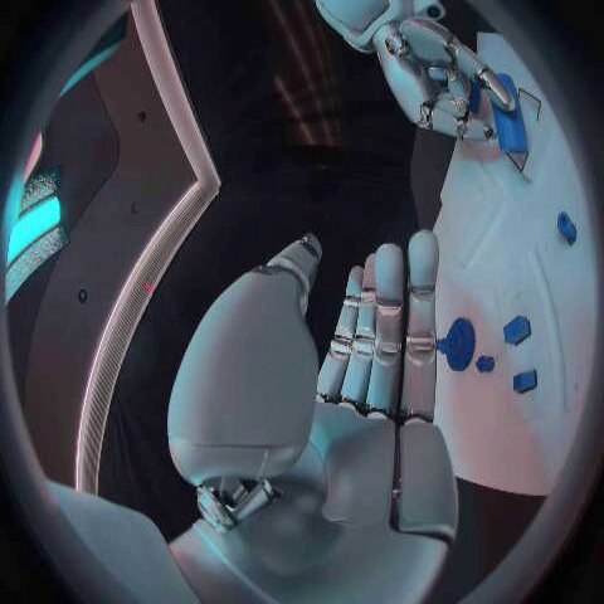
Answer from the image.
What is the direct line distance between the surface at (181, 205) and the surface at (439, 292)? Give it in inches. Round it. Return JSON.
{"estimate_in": 68}
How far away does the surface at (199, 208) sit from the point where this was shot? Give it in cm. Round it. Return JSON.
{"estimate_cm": 129}
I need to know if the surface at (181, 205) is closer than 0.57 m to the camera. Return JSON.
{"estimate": false}
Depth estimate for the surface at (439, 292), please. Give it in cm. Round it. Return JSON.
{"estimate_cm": 28}
